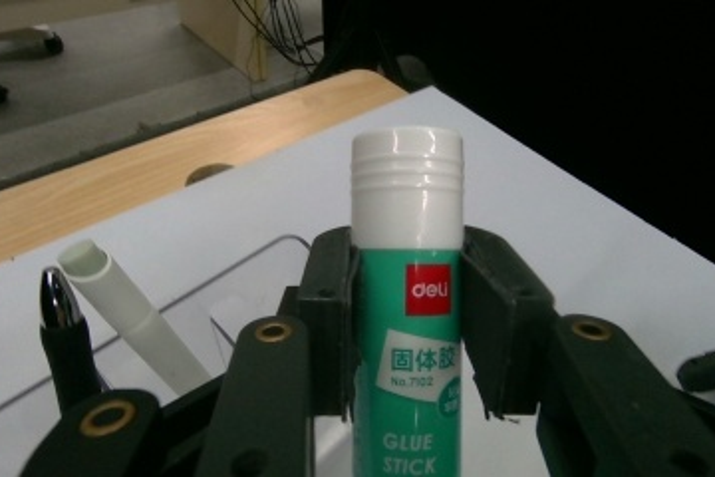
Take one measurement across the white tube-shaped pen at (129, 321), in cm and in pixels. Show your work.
Physical size ≈ 1.3 cm
Endpoints: (117, 333), (150, 302)
Apparent size = sqrt((150 - 117)^2 + (333 - 302)^2) = 45 px
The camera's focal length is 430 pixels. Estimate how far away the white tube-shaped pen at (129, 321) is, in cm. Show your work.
Depth = focal length * physical size / apparent size = 430 * 1.3 / 45 = 12.4 cm
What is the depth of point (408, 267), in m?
0.08
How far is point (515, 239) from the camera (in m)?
0.33
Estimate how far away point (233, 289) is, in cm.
27.6
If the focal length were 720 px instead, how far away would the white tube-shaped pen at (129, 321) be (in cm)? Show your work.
Depth = focal length * physical size / apparent size = 720 * 1.3 / 45 = 20.8 cm
